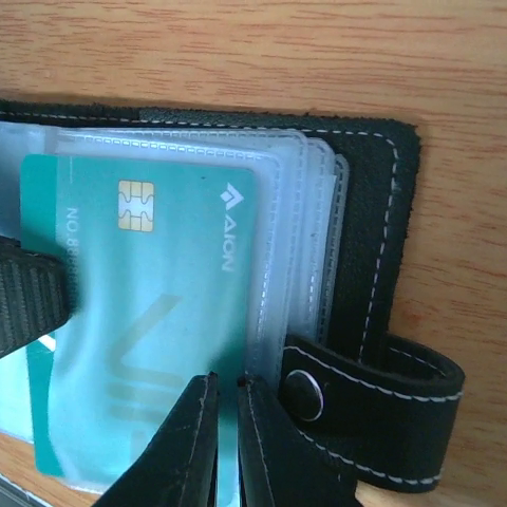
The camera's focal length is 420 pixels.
Which direction, right or left, would you tug the card holder @ (391, 375) to get it nearer the middle of the image? Left
Which half of the photo should I crop off to remove the part of the card holder @ (391, 375), left or right? Right
